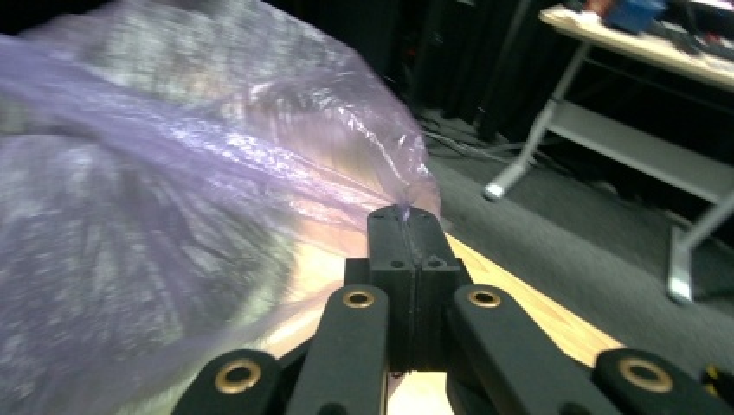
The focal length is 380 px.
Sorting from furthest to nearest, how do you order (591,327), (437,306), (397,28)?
(397,28), (591,327), (437,306)

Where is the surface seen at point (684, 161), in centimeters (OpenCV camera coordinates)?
(130.0, -18.7, 152.5)

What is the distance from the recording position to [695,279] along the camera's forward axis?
57.40 inches

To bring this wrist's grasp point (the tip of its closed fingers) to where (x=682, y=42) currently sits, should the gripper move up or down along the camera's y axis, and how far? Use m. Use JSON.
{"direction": "up", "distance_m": 0.532}

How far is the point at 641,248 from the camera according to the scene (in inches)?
61.95

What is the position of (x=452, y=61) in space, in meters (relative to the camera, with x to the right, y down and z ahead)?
(0.452, -0.764, 1.961)

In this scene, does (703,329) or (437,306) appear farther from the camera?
(703,329)

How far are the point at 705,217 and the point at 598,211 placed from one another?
1.213 feet

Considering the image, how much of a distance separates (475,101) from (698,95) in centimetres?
93.9

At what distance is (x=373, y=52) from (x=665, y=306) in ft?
4.734

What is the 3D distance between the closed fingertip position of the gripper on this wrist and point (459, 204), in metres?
1.515

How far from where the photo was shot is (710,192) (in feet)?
4.836

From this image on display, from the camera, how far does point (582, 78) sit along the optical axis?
5.487 feet

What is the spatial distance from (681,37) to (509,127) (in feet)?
2.709

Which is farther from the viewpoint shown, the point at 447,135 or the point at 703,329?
the point at 447,135

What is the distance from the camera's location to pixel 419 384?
306 millimetres

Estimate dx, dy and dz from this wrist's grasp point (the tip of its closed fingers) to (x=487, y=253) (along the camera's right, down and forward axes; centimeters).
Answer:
(43.9, 16.4, 128.0)

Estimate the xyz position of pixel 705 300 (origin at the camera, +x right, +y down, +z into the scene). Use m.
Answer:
(1.272, 0.348, 1.402)

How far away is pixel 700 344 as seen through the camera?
1.239 m

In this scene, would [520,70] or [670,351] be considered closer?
[670,351]

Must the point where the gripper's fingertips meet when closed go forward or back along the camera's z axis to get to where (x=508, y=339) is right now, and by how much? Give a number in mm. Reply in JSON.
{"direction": "back", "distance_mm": 51}

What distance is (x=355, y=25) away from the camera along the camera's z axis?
1.461m

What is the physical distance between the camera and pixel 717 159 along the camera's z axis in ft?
5.066

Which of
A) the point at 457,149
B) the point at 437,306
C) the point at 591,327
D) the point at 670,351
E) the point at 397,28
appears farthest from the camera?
the point at 457,149

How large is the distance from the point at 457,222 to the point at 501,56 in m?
0.941

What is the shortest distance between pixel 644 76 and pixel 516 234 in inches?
33.42

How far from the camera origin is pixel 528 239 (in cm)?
149.0
